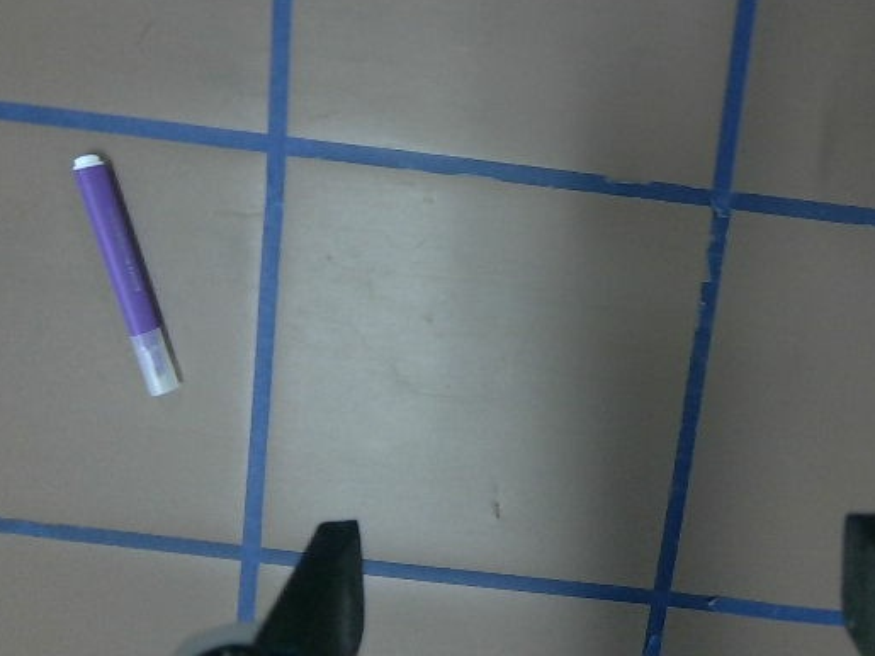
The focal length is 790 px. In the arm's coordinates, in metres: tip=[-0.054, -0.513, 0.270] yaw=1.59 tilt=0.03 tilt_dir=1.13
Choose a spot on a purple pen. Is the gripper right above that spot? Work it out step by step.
Purple pen: pixel (99, 192)
Where the gripper would land: (549, 291)
Gap right in the image ~ -0.237 m
Gap up in the image ~ 0.061 m
Image right, in the arm's axes = (cos(yaw), sin(yaw)) = (cos(1.59), sin(1.59)) = (-0.019, 1.000)
Image up, in the arm's axes = (-sin(yaw), cos(yaw)) = (-1.000, -0.019)
Move = gap right * image right + gap up * image up = -0.237 * (-0.019, 1.000) + 0.061 * (-1.000, -0.019) = (-0.056, -0.238) m
Target = tip + move = (-0.054, -0.513) + (-0.056, -0.238) = (-0.110, -0.751) m
Distance to move = sqrt((-0.056)**2 + (-0.238)**2) = 0.244 m
Lined up (within 0.02 m)? 0.244 >= 0.02, so no
